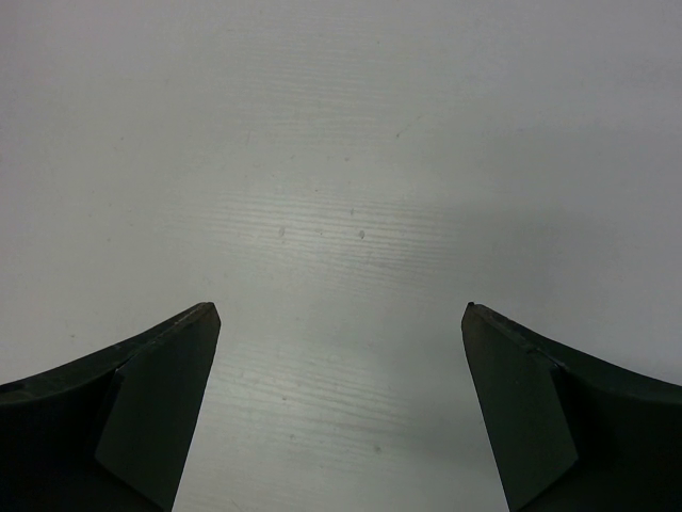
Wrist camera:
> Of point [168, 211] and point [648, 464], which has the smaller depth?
In the comparison between point [168, 211] and point [648, 464], the closer to the camera is point [648, 464].
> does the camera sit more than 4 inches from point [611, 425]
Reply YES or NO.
NO
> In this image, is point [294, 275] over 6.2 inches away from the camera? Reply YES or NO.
YES
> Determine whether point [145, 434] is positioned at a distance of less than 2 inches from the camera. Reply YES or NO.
NO
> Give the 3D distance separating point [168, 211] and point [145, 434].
Point [168, 211] and point [145, 434] sit about 8.7 inches from each other.
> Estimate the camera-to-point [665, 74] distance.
Point [665, 74] sits 9.5 inches from the camera.
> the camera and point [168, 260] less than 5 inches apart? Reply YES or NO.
NO
